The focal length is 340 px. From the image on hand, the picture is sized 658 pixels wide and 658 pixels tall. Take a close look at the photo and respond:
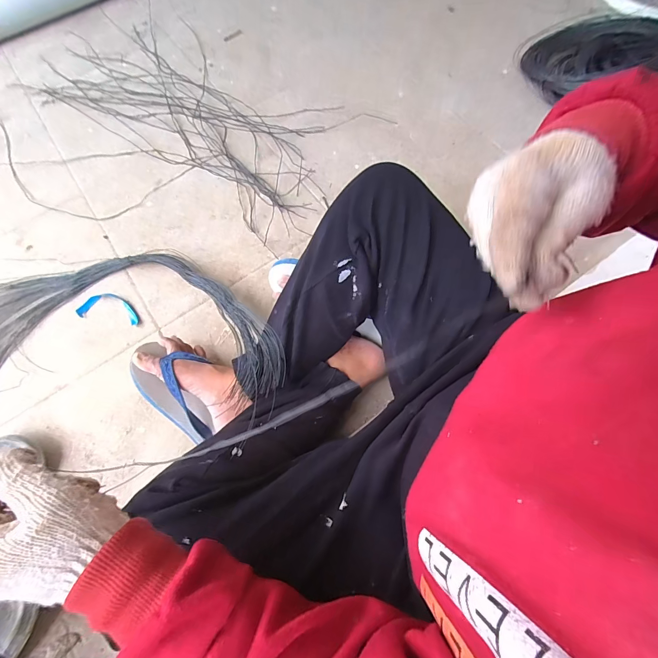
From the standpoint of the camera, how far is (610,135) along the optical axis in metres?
0.24

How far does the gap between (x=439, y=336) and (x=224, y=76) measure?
0.84 m

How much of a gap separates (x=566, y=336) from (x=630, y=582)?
16.1 cm

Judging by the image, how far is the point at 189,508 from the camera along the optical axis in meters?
0.35

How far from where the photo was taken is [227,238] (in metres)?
0.67

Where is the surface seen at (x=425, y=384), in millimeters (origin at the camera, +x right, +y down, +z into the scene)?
(112, 64, 392)

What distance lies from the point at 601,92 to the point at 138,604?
0.46 meters

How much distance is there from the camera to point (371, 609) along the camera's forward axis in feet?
0.87

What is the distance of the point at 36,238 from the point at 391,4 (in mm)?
1080

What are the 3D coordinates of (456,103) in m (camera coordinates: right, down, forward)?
(0.294, -0.518, 0.782)

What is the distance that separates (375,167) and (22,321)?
68.0 centimetres

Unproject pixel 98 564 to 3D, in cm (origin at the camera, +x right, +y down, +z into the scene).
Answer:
(-14.9, 15.2, 21.9)

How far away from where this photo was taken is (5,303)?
626mm

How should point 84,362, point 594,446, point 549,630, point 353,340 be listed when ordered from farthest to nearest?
point 84,362
point 353,340
point 594,446
point 549,630

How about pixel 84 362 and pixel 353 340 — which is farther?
pixel 84 362

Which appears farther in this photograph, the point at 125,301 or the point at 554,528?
the point at 125,301

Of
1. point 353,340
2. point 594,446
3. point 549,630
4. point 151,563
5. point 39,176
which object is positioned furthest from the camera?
point 39,176

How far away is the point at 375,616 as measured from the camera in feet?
0.85

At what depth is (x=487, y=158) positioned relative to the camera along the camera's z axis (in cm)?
72.8

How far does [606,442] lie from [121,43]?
1233mm

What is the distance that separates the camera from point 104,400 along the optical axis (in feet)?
1.87

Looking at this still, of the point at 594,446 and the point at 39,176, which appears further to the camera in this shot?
the point at 39,176

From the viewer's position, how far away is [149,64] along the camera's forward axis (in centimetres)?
84.3
